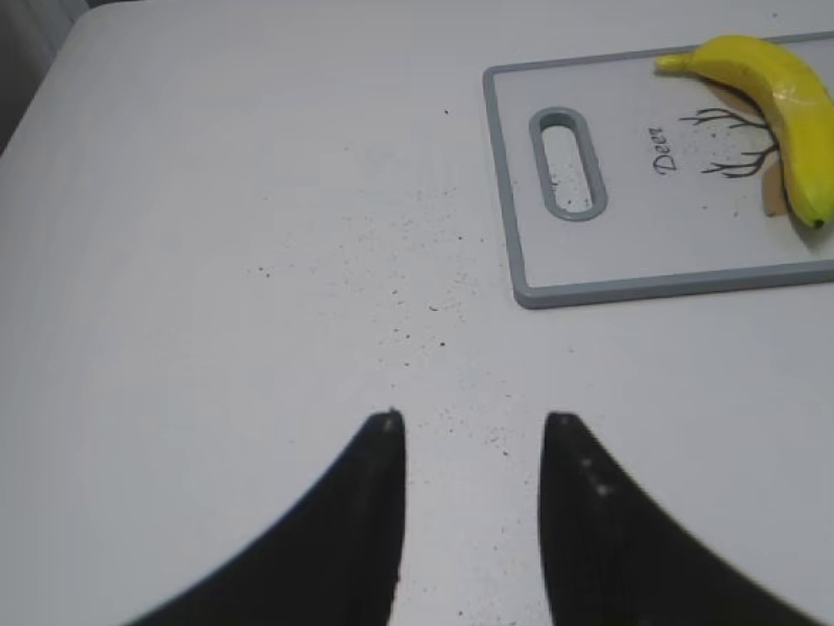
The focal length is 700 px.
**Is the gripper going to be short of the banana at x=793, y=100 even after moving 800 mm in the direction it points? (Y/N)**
N

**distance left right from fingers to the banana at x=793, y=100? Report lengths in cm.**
right 20.7

